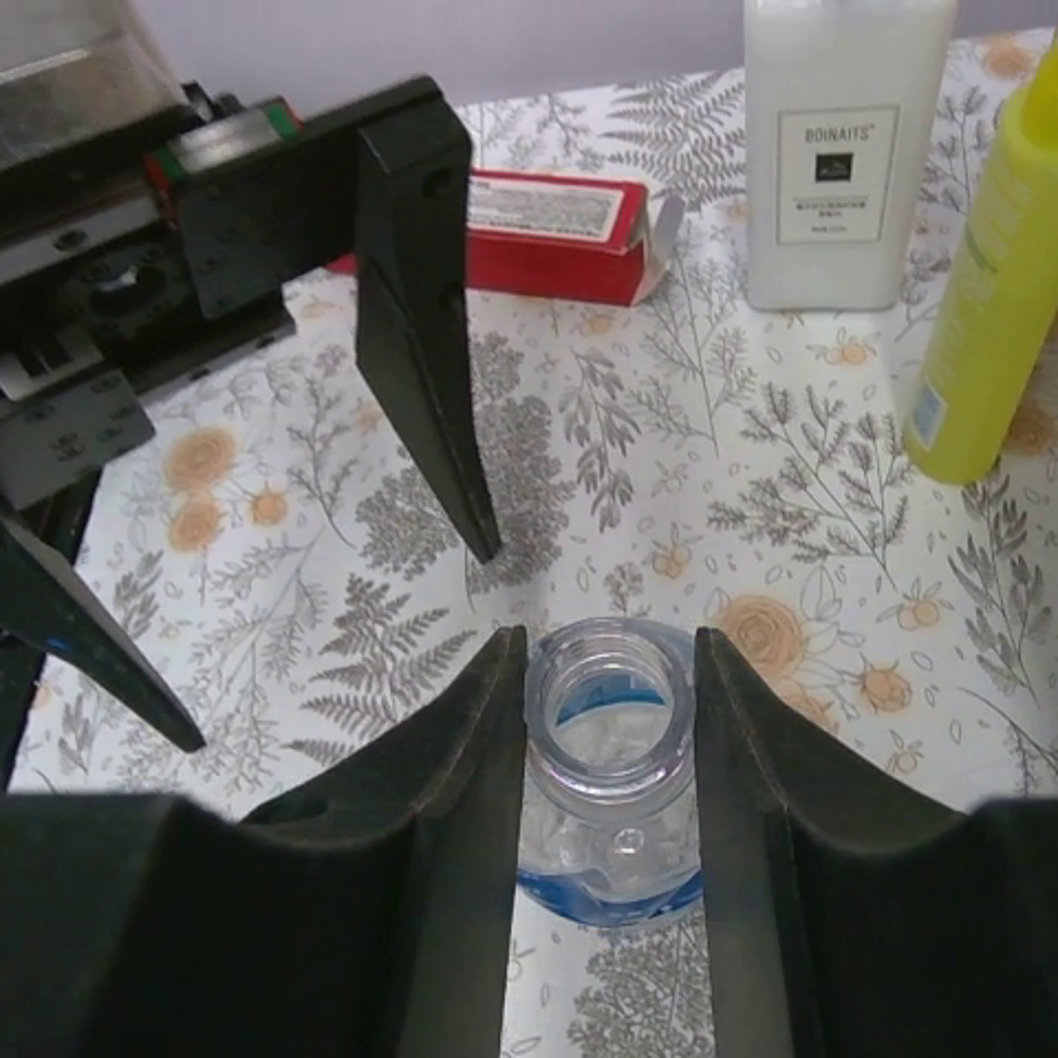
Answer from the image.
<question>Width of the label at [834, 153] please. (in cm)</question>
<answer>About 4.6 cm</answer>
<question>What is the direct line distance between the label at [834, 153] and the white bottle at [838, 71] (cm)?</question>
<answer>About 3.6 cm</answer>
